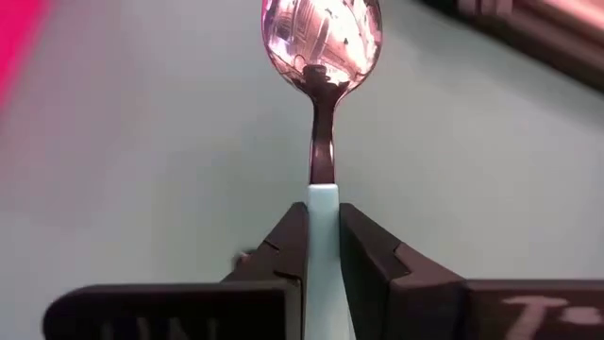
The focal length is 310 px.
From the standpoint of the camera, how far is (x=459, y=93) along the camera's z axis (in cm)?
16.7

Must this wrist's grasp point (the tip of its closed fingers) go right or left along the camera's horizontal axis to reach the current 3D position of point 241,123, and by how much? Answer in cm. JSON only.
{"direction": "left", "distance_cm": 4.1}

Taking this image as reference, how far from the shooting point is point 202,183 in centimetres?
15.6

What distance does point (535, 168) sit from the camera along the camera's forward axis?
165mm

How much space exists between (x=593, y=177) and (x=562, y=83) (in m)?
0.05

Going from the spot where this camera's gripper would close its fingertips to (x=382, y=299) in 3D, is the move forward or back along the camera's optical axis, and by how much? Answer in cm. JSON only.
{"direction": "back", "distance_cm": 4.3}

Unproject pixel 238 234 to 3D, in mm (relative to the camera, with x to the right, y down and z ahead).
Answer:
(-31, 33, 155)

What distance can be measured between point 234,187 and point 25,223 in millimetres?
103

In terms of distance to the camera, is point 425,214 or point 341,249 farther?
point 425,214

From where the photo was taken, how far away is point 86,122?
15.5 centimetres

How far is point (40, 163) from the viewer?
0.15 metres

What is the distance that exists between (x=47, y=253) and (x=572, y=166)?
10.91 inches

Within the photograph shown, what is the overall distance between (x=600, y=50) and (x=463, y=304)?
19.2cm

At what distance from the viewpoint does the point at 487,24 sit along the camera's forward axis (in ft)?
0.53

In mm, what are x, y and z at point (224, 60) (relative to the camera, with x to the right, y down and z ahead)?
(-40, -57, 161)

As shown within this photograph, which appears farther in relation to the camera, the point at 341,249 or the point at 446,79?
the point at 446,79

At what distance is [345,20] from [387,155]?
8.0cm

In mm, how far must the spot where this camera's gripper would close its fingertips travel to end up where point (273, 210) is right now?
53

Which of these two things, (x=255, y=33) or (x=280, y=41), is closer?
(x=280, y=41)

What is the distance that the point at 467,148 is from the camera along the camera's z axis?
0.16 metres

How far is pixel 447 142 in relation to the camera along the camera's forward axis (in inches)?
6.47

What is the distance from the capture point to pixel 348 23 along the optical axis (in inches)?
3.97

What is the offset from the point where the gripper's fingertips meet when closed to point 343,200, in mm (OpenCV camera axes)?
(12, -3, 50)

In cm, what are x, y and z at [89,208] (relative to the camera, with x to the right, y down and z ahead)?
(-10.5, 1.9, 15.2)

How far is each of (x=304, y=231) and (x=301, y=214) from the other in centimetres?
1.2
